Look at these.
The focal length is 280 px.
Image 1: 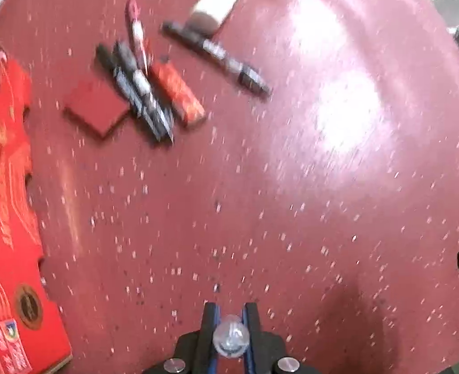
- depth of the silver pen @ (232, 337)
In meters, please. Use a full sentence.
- The silver pen @ (232, 337) sits 0.076 meters from the camera.
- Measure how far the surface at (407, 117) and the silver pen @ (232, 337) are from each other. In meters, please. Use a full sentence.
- The vector from the surface at (407, 117) to the silver pen @ (232, 337) has a length of 0.362 meters.
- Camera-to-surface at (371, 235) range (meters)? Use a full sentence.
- Seen from the camera, the surface at (371, 235) lies at a depth of 0.270 meters.
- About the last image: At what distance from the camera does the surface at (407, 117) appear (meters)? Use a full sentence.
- The depth at the surface at (407, 117) is 0.308 meters.
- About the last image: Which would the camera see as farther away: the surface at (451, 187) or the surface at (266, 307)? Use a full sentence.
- Between the surface at (451, 187) and the surface at (266, 307), the greater distance from the camera belongs to the surface at (451, 187).
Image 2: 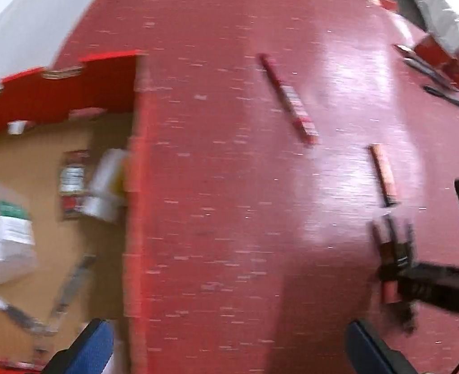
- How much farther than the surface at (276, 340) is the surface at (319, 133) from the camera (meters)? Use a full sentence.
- Relative to the surface at (276, 340), the surface at (319, 133) is further back by 0.075 meters.
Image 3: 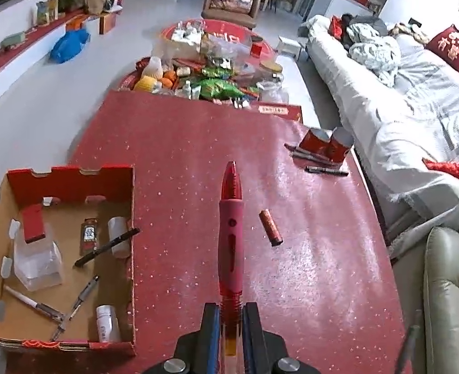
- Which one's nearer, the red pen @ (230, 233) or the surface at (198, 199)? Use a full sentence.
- The red pen @ (230, 233) and the surface at (198, 199) differ in depth, and the closer of them is the red pen @ (230, 233).
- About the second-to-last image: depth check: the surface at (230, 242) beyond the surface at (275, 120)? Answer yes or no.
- no
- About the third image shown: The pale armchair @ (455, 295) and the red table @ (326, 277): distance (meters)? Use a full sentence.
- The 3D distance between the pale armchair @ (455, 295) and the red table @ (326, 277) comes to 0.621 meters.
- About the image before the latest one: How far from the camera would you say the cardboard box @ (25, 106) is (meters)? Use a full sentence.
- The z-distance from the camera to the cardboard box @ (25, 106) is 0.234 meters.
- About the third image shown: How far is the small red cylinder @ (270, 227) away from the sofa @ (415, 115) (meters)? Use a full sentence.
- The real-world distance between the small red cylinder @ (270, 227) and the sofa @ (415, 115) is approximately 1.649 meters.
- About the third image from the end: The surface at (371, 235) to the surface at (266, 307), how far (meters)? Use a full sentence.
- Going straight from the surface at (371, 235) to the surface at (266, 307) covers 0.139 meters.
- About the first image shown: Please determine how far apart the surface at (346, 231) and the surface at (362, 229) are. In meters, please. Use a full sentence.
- In the real scene, the surface at (346, 231) and the surface at (362, 229) are separated by 0.020 meters, point to point.
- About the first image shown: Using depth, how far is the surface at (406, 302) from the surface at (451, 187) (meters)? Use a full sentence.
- From the surface at (406, 302) to the surface at (451, 187) it is 0.171 meters.
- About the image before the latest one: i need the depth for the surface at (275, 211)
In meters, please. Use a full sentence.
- The camera is separated from the surface at (275, 211) by 0.299 meters.
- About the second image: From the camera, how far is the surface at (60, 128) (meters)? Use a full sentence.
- The surface at (60, 128) lies at roughly 0.278 meters from the camera.
